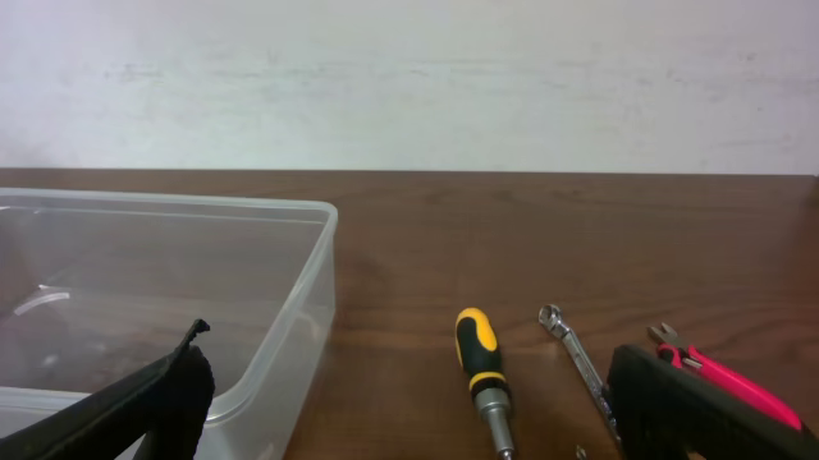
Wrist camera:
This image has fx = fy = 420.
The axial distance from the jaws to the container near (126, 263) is 0.220 meters.
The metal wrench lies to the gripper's right.
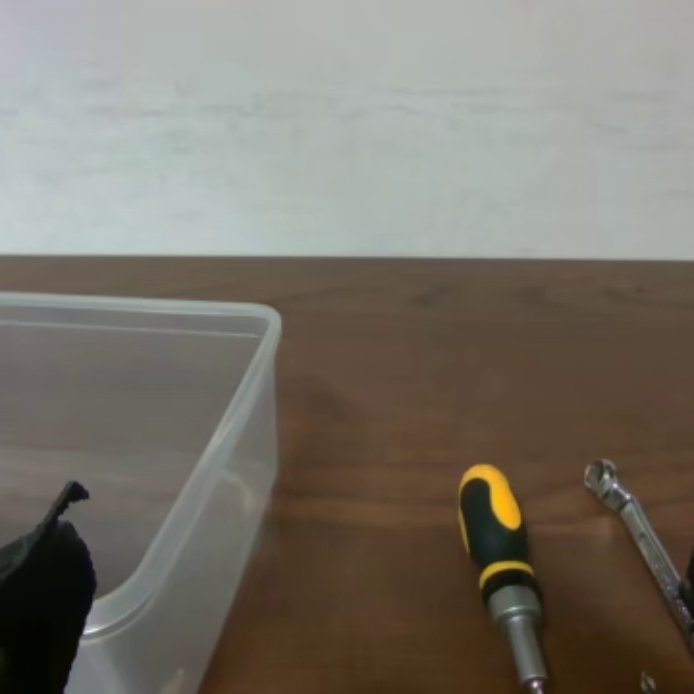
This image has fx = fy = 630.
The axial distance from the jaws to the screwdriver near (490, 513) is 0.159 meters.
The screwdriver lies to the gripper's right.
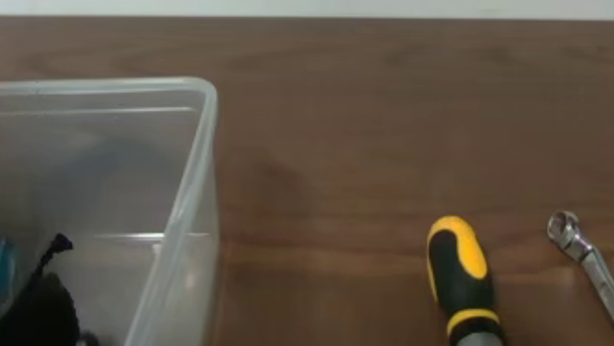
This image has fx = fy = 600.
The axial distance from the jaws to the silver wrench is 0.207 meters.
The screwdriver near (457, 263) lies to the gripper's right.
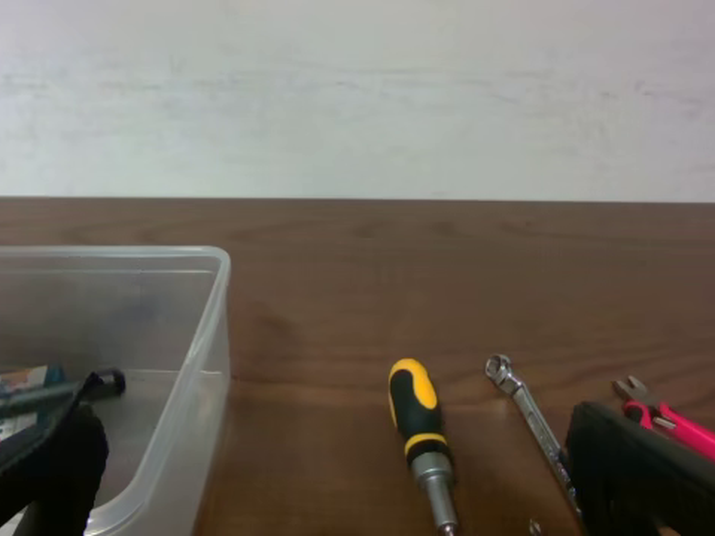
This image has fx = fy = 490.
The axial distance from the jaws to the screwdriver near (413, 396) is 0.159 meters.
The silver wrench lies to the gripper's right.
